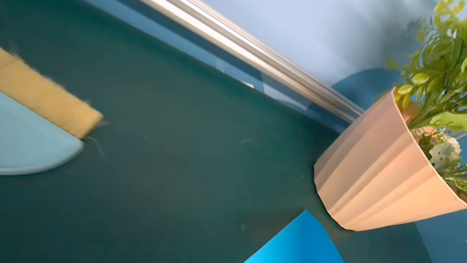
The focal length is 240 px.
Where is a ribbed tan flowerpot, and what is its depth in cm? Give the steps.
Location: (379, 184)
Endpoints: (332, 217), (423, 153)
Size in pixels = √((423 - 332)² + (217 - 153)²) = 111 px
Real size ≈ 16.6 cm
Distance from the camera = focal length · real size / size in pixels = 240 · 16.6 / 111 = 35.9 cm
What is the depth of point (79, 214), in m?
0.204
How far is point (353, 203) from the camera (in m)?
0.367
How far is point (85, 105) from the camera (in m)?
0.245
